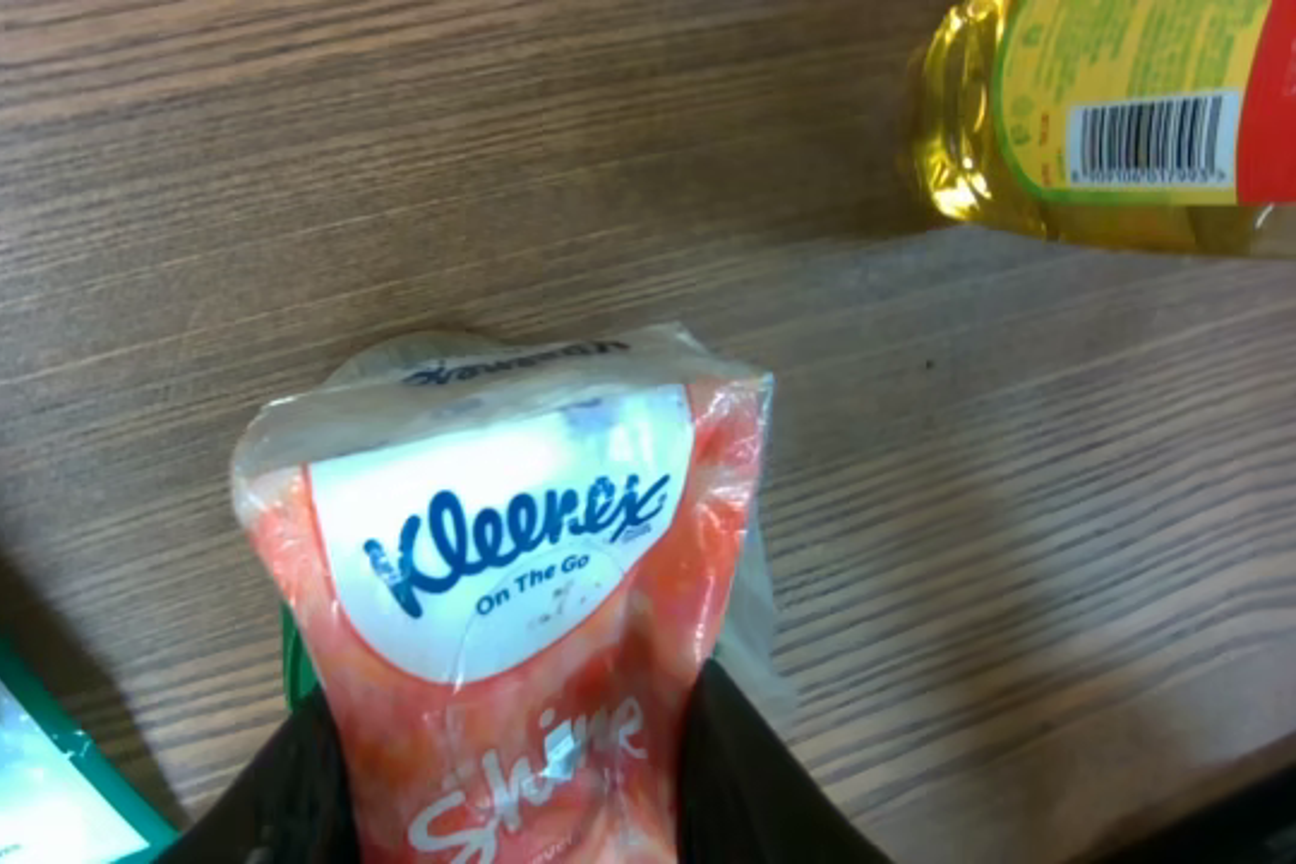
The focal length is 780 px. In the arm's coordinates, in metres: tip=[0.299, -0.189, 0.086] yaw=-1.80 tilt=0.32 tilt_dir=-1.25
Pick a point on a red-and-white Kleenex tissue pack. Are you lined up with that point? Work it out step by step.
Red-and-white Kleenex tissue pack: at (519, 553)
Spot straight below the gripper: (535, 710)
Gap right in the image: about -0.007 m
Gap up in the image: about 0.028 m
Image right, in the arm's axes = (cos(yaw), sin(yaw)) = (cos(-1.80), sin(-1.80)) = (-0.227, -0.974)
Image up, in the arm's axes = (-sin(yaw), cos(yaw)) = (0.974, -0.227)
Move = gap right * image right + gap up * image up = -0.007 * (-0.227, -0.974) + 0.028 * (0.974, -0.227) = (0.029, 0.000) m
New position = tip + move = (0.299, -0.189) + (0.029, 0.000) = (0.328, -0.189) m
Length of the move = sqrt(0.029^2 + 0.000^2) = 0.029 m
Lined up (within 0.02 m)? 0.029 >= 0.02, so no
